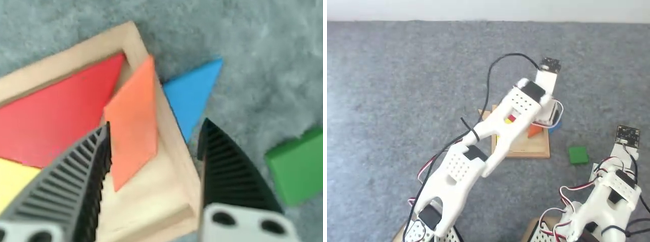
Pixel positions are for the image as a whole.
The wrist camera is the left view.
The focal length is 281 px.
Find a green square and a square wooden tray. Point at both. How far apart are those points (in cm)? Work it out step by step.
Green square: pixel (301, 165), depth ≈ 15.0 cm
Square wooden tray: pixel (67, 63), depth ≈ 12.4 cm
Difference across the image ≈ 12.9 cm
Depth difference = 15.0 − 12.4 = 2.6 cm
Total distance = √(difference across the image² + depth difference²) = √(12.9² + 2.6²) = 13.2 cm
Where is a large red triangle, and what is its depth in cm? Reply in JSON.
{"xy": [42, 118], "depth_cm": 13.0}
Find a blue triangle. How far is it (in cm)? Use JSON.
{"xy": [190, 94], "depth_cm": 13.6}
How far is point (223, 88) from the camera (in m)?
0.142
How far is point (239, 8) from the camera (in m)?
0.129
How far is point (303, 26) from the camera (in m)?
0.134
